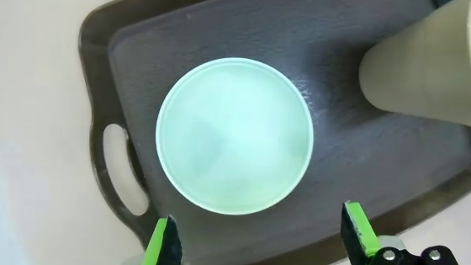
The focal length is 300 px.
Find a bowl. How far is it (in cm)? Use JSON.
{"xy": [235, 135], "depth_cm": 25.2}
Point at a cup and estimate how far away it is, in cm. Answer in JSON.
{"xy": [440, 78], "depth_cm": 16.4}
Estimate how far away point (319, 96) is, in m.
0.285
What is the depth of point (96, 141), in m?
0.254
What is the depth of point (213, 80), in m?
0.248
